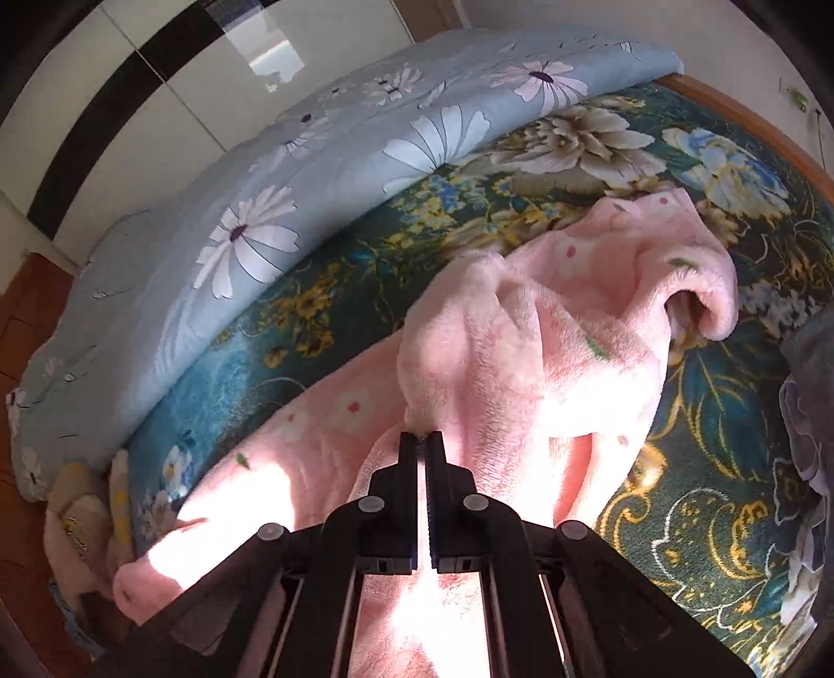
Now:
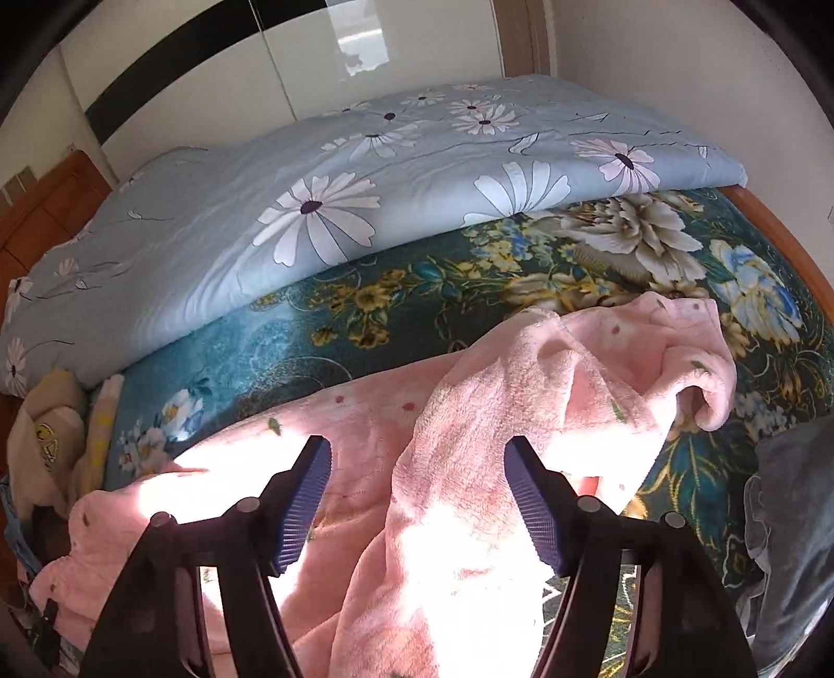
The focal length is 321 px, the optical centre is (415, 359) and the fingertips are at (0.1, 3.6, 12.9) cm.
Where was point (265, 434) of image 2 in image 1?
[237, 471]
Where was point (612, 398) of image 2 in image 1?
[584, 333]
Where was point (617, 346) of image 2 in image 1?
[579, 270]
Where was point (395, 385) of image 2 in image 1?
[339, 387]
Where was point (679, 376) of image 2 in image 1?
[659, 284]
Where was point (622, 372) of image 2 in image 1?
[591, 299]
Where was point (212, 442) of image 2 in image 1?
[199, 491]
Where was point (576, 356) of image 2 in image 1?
[533, 294]
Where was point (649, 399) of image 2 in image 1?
[630, 321]
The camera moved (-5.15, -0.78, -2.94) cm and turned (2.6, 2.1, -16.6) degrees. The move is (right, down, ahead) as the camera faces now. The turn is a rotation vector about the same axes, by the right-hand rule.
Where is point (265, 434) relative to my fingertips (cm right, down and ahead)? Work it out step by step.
In image 1: (237, 471)
Lens distortion: too large to triangulate
Depth by eye ≈ 24.7 cm
Right of the camera ≈ -12.8 cm
Down from the camera ≈ 6.4 cm
From the fingertips = (right, down, depth) − fingertips = (-12.8, 6.4, 24.7) − (0.1, 3.6, 12.9) = (-12.9, 2.8, 11.8) cm
Between the fingers? no
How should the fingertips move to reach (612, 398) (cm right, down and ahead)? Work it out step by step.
In image 1: (584, 333)
Lens distortion: too large to triangulate
Depth by eye ≈ 17.7 cm
Right of the camera ≈ 12.7 cm
Down from the camera ≈ 2.5 cm
From the fingertips = (right, down, depth) − fingertips = (12.7, 2.5, 17.7) − (0.1, 3.6, 12.9) = (12.6, -1.1, 4.8) cm
Between the fingers? no
